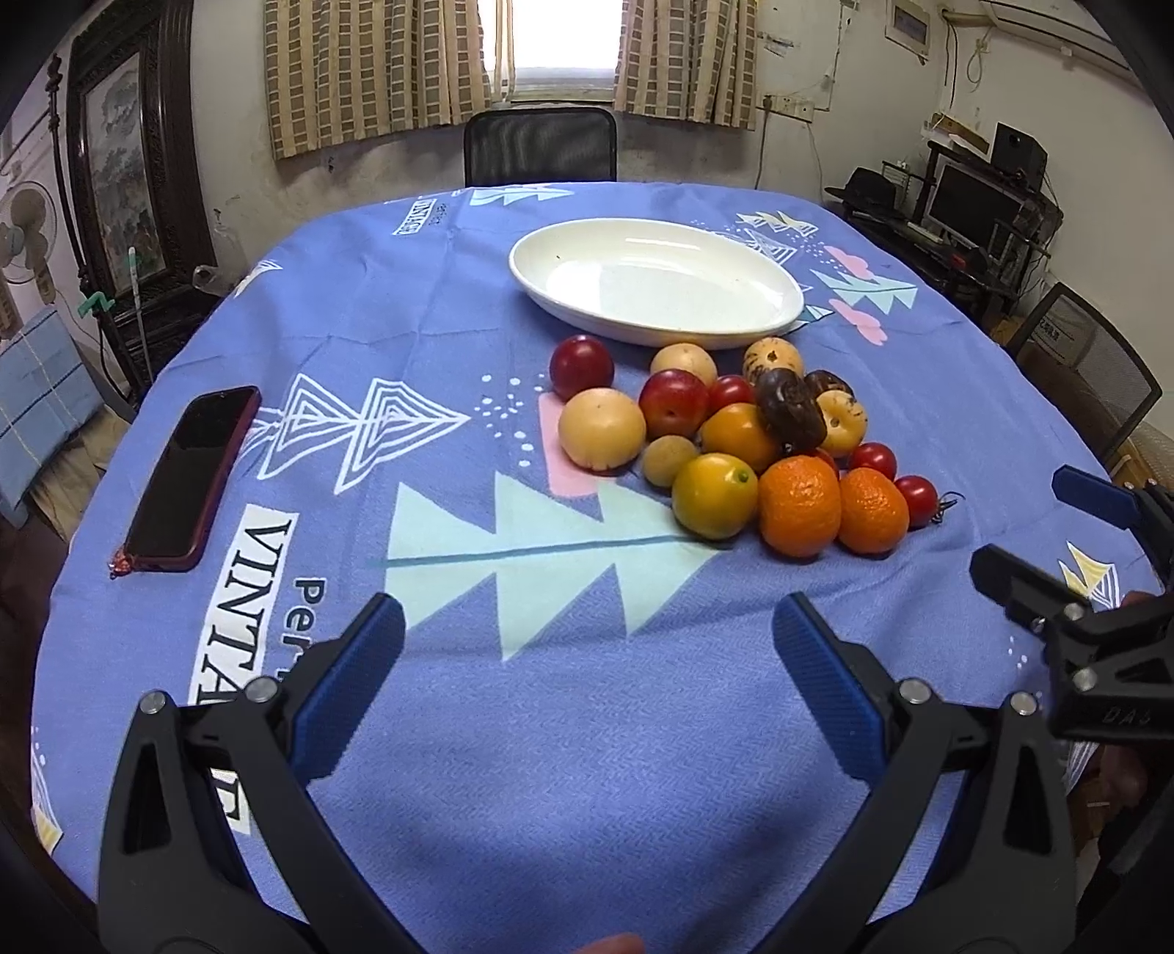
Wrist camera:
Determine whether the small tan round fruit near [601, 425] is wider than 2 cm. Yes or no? yes
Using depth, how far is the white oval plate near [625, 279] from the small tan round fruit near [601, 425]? 22.5 cm
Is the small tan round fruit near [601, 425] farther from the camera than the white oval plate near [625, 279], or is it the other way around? the white oval plate
